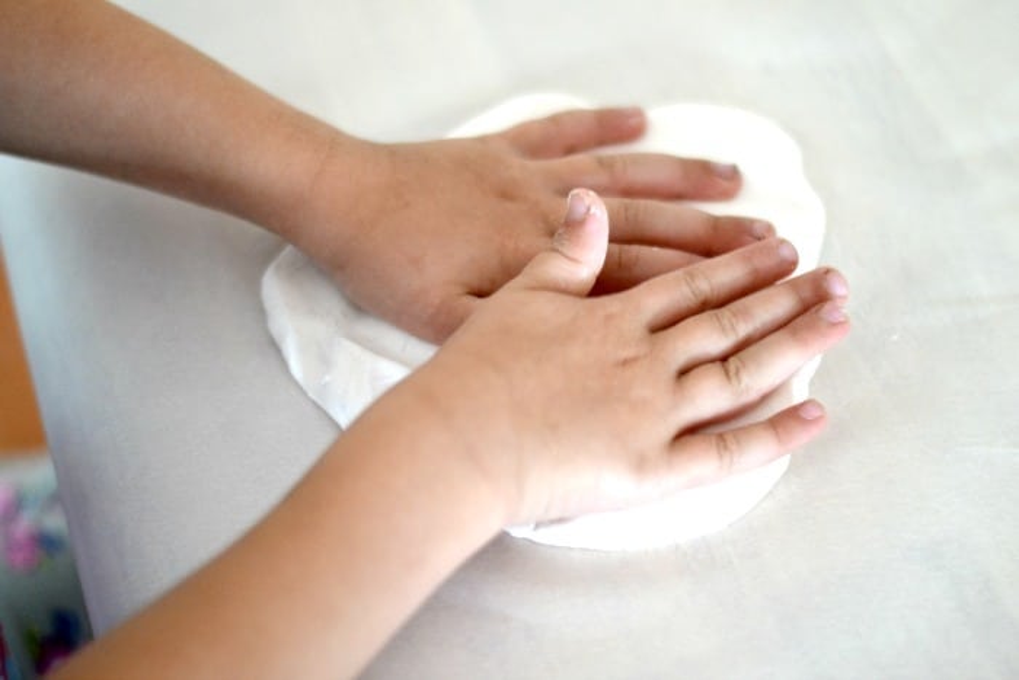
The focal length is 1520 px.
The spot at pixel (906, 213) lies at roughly 434 millimetres from the camera.
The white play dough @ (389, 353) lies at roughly 408 millimetres from the camera.
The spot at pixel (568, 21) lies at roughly 492 millimetres from the camera.
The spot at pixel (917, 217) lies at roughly 432 millimetres from the camera.
